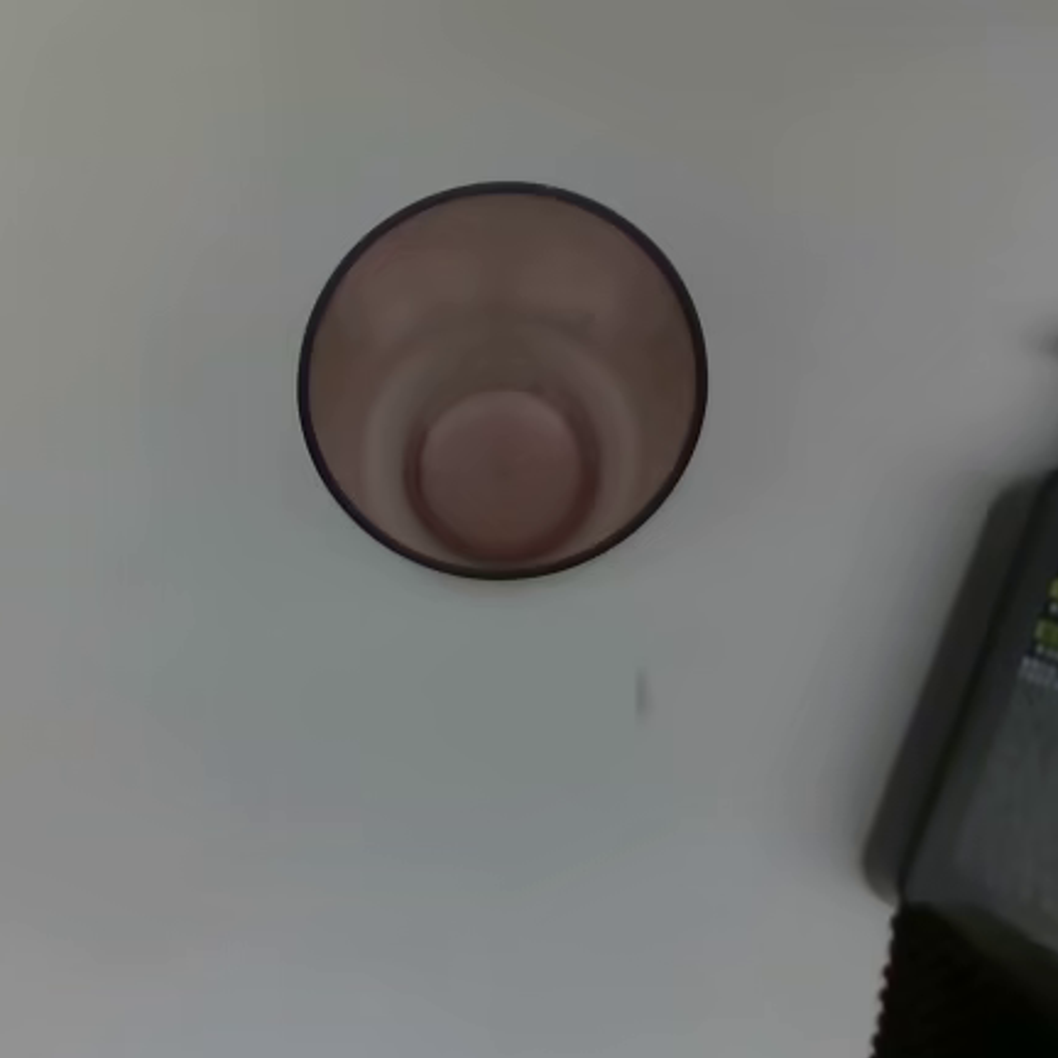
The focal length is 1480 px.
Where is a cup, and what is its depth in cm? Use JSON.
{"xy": [505, 378], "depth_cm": 35.2}
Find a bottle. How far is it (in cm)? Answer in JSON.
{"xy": [1046, 711], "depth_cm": 30.2}
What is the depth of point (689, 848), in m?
0.343
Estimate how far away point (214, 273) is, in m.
0.358
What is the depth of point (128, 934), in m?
0.353
